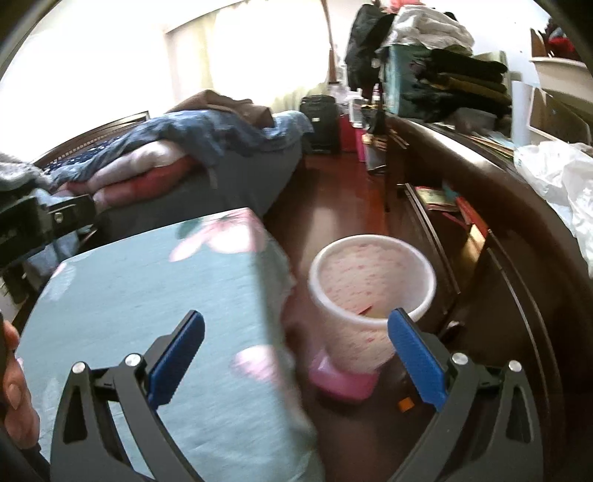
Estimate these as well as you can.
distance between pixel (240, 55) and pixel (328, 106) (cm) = 146.6
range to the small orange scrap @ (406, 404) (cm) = 46.8
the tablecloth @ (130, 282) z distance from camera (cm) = 28.5
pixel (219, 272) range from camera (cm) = 28.6
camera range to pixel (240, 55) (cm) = 217.3
